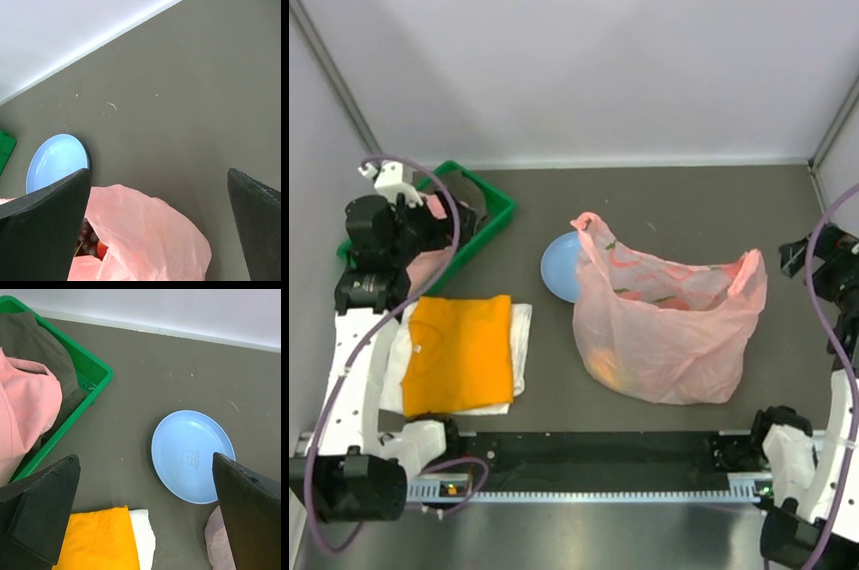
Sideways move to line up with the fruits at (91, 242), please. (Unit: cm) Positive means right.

-12.7

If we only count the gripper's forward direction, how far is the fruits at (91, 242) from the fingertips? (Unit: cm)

4.6

